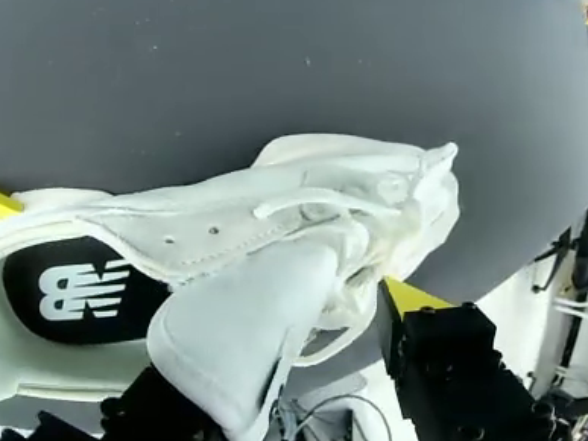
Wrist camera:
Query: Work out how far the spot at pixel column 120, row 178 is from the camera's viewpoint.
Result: Approximately 16.6 centimetres
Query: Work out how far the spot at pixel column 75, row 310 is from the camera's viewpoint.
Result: Approximately 13.3 centimetres
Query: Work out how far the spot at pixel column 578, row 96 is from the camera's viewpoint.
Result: Approximately 35.6 centimetres
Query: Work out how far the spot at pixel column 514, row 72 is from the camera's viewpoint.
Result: Approximately 27.2 centimetres
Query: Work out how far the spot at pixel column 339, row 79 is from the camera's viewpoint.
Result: Approximately 20.1 centimetres
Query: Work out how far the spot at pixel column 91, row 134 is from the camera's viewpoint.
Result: Approximately 15.5 centimetres
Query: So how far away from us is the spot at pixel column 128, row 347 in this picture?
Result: Approximately 14.3 centimetres
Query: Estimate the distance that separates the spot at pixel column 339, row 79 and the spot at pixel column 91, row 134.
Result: Approximately 16.3 centimetres
